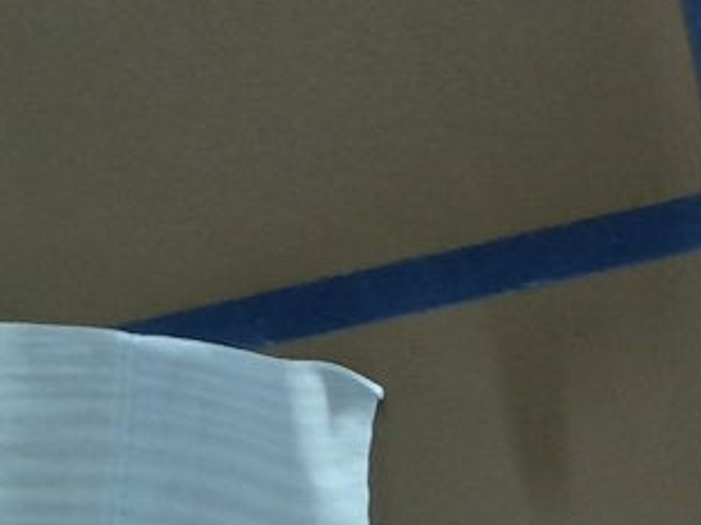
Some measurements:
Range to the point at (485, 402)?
Roughly 7.9 inches
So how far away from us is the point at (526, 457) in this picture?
Roughly 7.9 inches
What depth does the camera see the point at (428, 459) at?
Roughly 7.9 inches
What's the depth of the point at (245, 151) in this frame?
Roughly 7.6 inches
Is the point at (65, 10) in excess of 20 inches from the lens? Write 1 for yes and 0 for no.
0
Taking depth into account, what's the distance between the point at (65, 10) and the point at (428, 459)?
Roughly 4.2 inches
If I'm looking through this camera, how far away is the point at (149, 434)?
Roughly 7.7 inches
